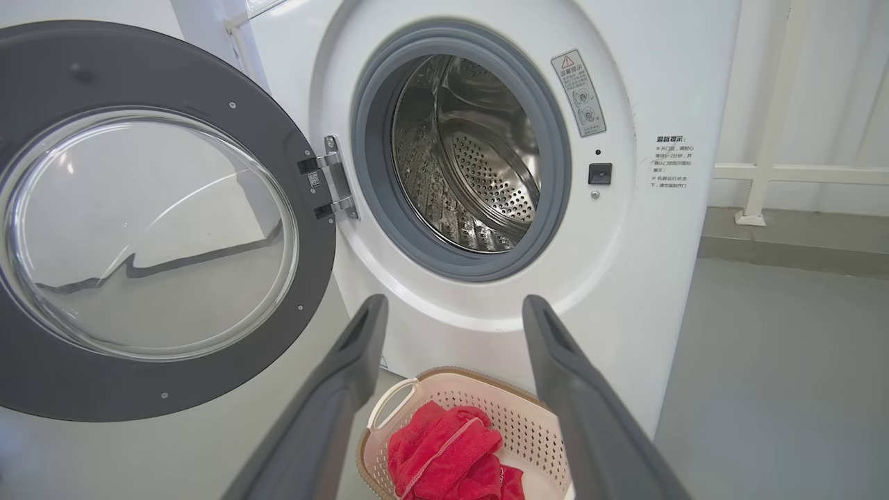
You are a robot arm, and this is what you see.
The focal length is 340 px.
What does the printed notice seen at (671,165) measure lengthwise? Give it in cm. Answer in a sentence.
The physical length of the printed notice seen at (671,165) comes to roughly 4.5 centimeters.
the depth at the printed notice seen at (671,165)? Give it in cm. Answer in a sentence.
From where the picture was taken, the printed notice seen at (671,165) is about 28.9 centimeters away.
